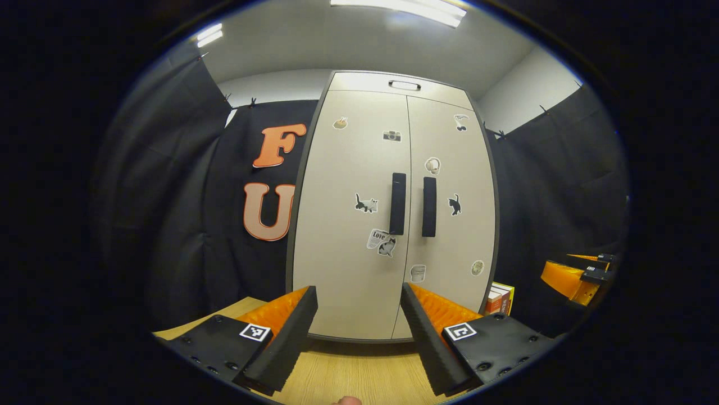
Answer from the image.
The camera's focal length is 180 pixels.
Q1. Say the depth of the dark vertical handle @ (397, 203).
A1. 0.366 meters

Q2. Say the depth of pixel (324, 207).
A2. 0.394 meters

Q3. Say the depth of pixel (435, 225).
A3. 0.356 meters

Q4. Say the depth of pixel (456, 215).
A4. 0.385 meters

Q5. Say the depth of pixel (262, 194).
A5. 0.829 meters

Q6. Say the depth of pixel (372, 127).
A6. 0.433 meters

